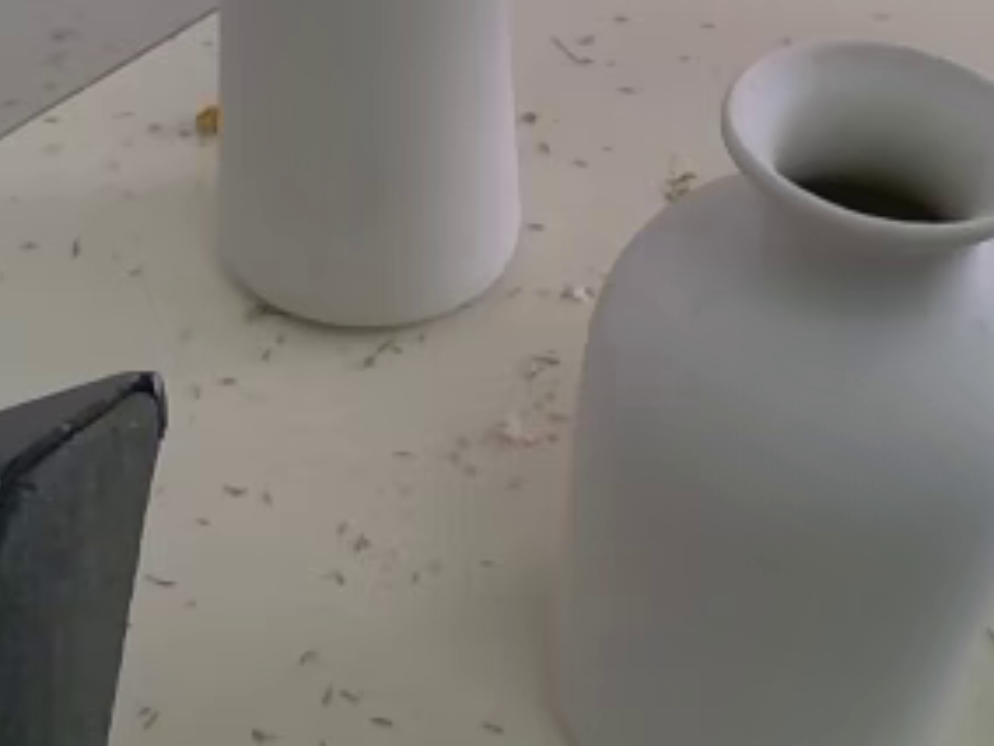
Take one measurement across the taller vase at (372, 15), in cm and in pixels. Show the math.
True size ≈ 6.5 cm
Endpoints: (222, 15), (505, 15)
Size in pixels = 505 - 222 = 283 px
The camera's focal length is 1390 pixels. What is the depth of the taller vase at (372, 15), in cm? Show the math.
Depth = focal length × true size / size in pixels = 1390 × 6.5 / 283 = 31.9 cm
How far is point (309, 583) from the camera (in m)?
0.295
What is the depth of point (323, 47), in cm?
29.8
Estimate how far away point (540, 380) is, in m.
0.343
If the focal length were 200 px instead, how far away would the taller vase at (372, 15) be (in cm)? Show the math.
Depth = focal length × true size / size in pixels = 200 × 6.5 / 283 = 4.6 cm
